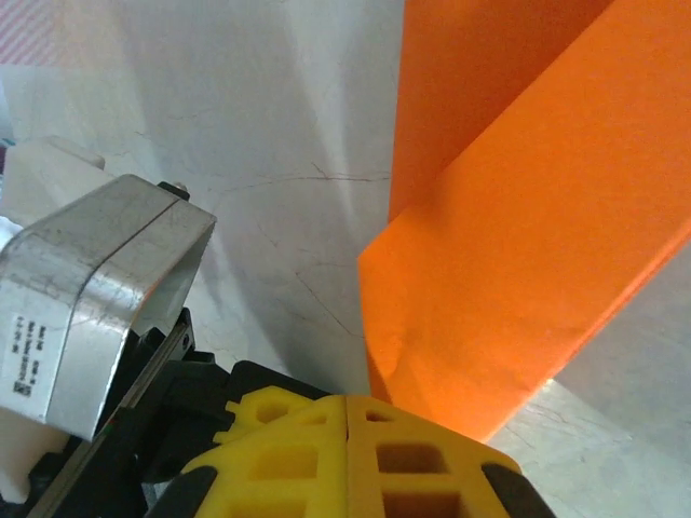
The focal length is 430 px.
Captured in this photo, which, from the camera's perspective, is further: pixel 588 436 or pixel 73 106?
pixel 73 106

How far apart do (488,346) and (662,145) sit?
0.049m

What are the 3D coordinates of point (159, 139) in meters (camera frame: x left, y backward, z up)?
(0.091, -0.212, 0.061)

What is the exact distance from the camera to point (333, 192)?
0.132 meters

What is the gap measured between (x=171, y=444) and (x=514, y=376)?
92 millimetres

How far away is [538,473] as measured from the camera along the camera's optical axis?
0.336 feet

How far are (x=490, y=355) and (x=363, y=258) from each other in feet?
0.133

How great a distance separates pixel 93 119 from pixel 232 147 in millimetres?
172

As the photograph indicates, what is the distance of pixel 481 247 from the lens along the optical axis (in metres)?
0.089

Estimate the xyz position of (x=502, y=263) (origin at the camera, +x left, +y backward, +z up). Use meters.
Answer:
(-0.033, -0.086, -0.001)

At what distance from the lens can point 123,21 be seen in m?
0.211

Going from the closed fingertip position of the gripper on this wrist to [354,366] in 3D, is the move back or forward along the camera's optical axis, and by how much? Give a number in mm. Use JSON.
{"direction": "forward", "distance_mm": 50}

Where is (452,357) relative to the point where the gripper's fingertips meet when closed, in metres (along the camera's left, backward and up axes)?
(-0.025, -0.007, 0.012)

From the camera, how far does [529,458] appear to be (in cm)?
10.3

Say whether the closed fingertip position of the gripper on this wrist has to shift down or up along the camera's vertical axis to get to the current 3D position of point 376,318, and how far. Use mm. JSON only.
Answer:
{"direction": "up", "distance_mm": 19}

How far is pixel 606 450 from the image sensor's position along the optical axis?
90mm

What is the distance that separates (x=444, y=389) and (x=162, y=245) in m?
0.073

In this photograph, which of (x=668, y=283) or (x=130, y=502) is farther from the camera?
(x=130, y=502)

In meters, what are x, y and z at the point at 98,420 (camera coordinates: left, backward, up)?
(0.047, -0.082, -0.031)

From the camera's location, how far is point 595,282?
76mm

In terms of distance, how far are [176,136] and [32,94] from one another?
0.950 ft

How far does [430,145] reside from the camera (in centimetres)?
10.1

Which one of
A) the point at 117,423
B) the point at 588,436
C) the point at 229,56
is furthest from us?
the point at 229,56

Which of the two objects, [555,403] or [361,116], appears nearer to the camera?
[555,403]

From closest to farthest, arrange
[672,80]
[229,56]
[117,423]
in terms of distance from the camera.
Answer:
[672,80] → [117,423] → [229,56]

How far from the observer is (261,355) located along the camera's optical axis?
187mm

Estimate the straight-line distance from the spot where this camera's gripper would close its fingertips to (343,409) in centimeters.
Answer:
1.2
